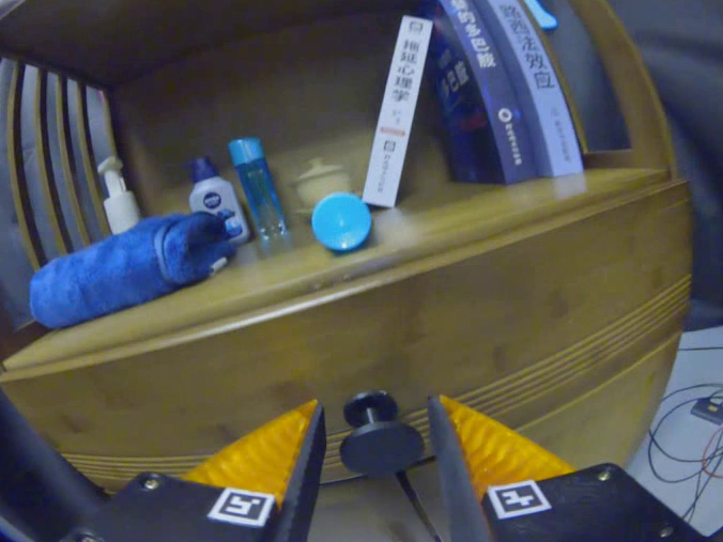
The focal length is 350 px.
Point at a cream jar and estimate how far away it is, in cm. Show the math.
Position in the image: (321, 183)
Opposite edges: (295, 191), (347, 169)
Apparent size = sqrt((347 - 295)^2 + (191 - 169)^2) = 56 px
True size: about 6.5 cm
Depth = focal length * true size / apparent size = 350 * 6.5 / 56 = 40.6 cm
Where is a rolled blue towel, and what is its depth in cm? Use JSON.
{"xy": [127, 266], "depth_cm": 19.6}
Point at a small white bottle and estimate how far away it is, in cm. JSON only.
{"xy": [214, 194], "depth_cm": 39.7}
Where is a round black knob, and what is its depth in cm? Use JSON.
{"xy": [379, 439], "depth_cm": 13.0}
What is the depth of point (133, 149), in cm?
41.4
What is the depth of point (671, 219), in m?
0.190
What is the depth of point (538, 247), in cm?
17.1
